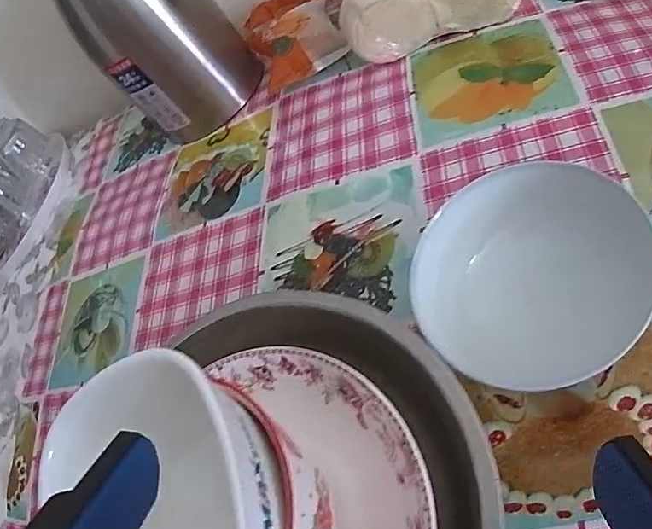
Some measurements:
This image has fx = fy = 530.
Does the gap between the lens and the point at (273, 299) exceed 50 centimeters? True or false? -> false
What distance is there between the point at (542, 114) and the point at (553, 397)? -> 18.8 centimeters
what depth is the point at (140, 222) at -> 47.4 centimeters
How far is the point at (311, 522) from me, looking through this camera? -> 17.4 centimeters
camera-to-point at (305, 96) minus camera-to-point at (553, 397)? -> 21.4 centimeters
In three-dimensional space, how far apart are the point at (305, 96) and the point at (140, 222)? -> 19.2 centimeters
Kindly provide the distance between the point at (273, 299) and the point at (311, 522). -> 12.1 centimeters
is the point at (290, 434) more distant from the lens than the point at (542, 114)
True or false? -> false
